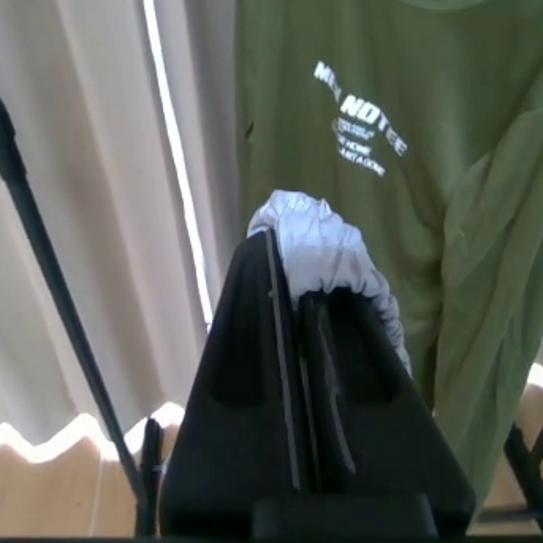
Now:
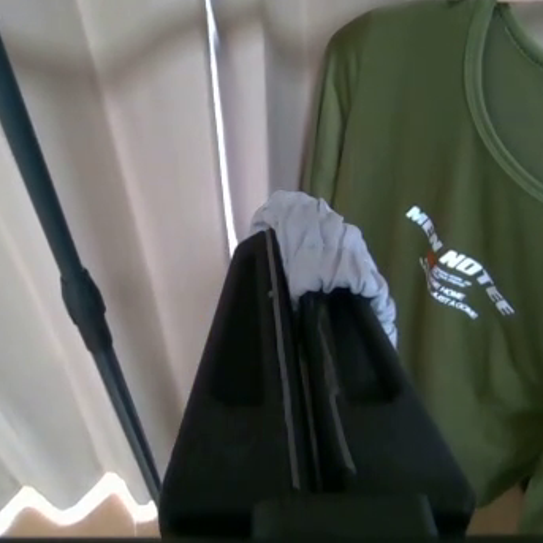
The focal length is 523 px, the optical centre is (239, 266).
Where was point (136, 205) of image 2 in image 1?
[87, 94]
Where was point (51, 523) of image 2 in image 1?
[24, 461]
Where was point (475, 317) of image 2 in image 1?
[383, 173]
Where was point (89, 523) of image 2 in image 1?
[60, 462]
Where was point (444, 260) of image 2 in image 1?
[344, 108]
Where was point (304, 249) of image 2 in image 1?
moved
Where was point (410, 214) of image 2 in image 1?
[317, 73]
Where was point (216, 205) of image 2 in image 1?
[151, 83]
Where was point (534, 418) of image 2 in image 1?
[438, 270]
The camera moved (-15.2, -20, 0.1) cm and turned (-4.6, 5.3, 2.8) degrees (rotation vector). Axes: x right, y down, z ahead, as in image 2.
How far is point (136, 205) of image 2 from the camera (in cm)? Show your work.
Match in image 1: (87, 94)
Lens distortion: small
Without the rotation = (87, 94) rotated by (4.6, -5.3, -2.8) degrees = (17, 49)
Disparity in y = 49 - 205 = -156 px
Pixels from centre = 49 - 266 = -217 px
Depth = (focal length * move down - pixels from centre * move ahead) / disparity = (523 * (-20) - (-217) * 0.1) / (-156) = (-10460 - (-21.7)) / (-156) = -10438.3 / (-156) = 66.9 cm
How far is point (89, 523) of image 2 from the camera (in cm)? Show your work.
Match in image 1: (60, 462)
Lens distortion: small
Without the rotation = (60, 462) rotated by (4.6, -5.3, -2.8) degrees = (19, 431)
Disparity in y = 431 - 523 = -92 px
Pixels from centre = 431 - 266 = 165 px
Depth = (focal length * move down - pixels from centre * move ahead) / disparity = (523 * (-20) - 165 * 0.1) / (-92) = (-10460 - 16.5) / (-92) = -10476.5 / (-92) = 113.9 cm
